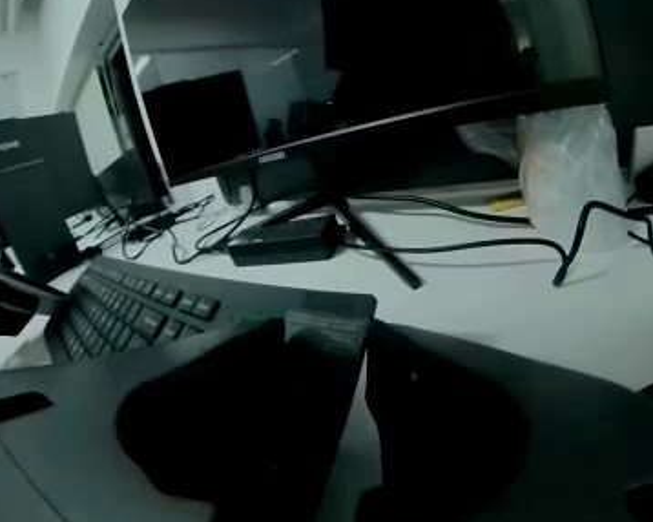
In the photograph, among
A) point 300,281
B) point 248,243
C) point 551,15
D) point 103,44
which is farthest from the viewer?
point 103,44

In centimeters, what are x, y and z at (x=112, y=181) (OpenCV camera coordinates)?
(-90.8, -28.9, 94.5)

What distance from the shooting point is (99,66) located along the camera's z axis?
43.82 inches

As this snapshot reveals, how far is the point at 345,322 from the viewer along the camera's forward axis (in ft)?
0.364

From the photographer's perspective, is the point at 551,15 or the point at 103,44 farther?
the point at 103,44

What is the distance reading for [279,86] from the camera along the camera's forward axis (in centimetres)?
23.5

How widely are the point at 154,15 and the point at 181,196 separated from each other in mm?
660

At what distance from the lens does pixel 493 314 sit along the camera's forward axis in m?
0.160

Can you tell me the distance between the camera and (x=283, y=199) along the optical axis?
0.465 metres

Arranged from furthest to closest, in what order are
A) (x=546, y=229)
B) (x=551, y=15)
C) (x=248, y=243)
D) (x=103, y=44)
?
(x=103, y=44)
(x=248, y=243)
(x=546, y=229)
(x=551, y=15)

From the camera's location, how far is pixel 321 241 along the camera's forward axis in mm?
275

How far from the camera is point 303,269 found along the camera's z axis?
0.283 meters

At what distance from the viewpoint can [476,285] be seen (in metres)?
0.185

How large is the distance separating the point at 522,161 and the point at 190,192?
89.6 cm

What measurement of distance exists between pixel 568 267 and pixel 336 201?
10.79 inches

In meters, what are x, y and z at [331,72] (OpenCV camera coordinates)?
(0.005, -0.162, 0.201)

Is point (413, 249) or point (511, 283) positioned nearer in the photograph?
point (511, 283)

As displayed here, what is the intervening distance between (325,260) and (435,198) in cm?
15.5

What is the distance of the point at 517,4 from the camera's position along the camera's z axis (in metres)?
0.106

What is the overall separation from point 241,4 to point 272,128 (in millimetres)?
142

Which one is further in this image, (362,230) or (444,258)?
(362,230)

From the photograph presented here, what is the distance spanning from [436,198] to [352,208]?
0.115m

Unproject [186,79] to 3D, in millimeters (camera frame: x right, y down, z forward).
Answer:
(-199, -245, 302)
